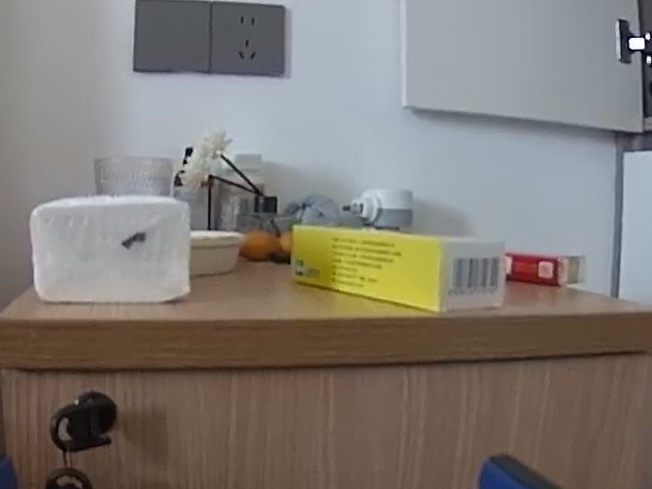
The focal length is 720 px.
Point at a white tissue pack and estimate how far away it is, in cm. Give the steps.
Pixel: (102, 249)
Edges: (32, 249), (189, 249)
Apparent span = 189 − 32 = 157 px
True span ≈ 9.0 cm
Depth = focal length × true span ÷ apparent span = 720 × 9.0 ÷ 157 = 41.3 cm
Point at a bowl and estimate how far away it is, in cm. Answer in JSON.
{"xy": [215, 249], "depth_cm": 56.8}
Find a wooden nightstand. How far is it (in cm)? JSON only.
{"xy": [286, 481], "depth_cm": 38.5}
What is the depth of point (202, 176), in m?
0.73
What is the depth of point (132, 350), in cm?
35.4
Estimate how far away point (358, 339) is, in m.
0.37
